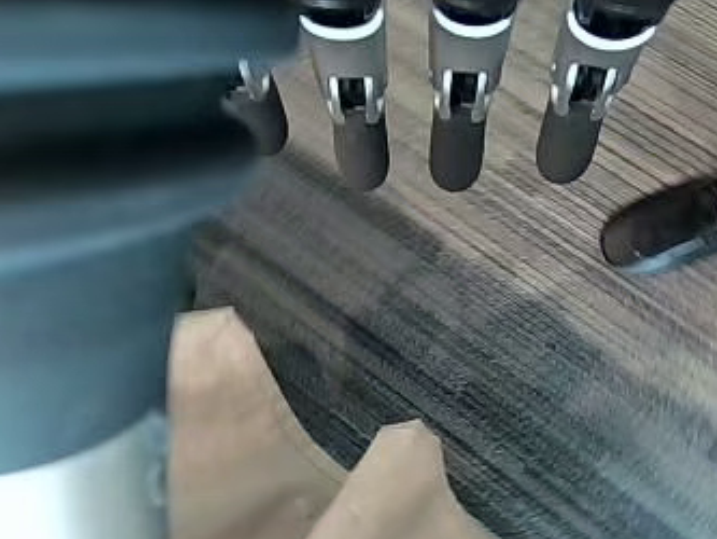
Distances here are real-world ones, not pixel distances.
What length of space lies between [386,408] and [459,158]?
1.746ft

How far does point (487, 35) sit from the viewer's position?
0.470ft

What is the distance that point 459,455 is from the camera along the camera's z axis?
67.2cm

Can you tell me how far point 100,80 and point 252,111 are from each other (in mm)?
79

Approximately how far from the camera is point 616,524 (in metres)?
0.618

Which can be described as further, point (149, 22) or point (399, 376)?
point (399, 376)

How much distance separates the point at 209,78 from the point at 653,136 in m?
0.579

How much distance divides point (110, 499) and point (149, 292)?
0.075 feet

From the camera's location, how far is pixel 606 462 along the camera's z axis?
618mm

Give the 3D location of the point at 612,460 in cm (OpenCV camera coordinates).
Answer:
(25.4, 19.0, 61.6)

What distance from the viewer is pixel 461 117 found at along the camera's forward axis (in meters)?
0.171

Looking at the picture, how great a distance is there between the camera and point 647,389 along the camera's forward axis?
601 mm

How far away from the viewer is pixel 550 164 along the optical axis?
170 millimetres

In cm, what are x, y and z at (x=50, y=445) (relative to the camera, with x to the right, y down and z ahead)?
(-2.8, 1.6, 6.2)

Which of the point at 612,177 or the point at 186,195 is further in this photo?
the point at 612,177

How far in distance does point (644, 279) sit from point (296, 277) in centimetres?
35.3

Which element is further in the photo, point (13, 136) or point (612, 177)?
point (612, 177)

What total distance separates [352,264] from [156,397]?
0.610 m

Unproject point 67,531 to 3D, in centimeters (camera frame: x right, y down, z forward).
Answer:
(-2.9, 2.6, 6.6)

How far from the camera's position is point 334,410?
711mm

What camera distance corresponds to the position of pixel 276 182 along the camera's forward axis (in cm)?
69.9
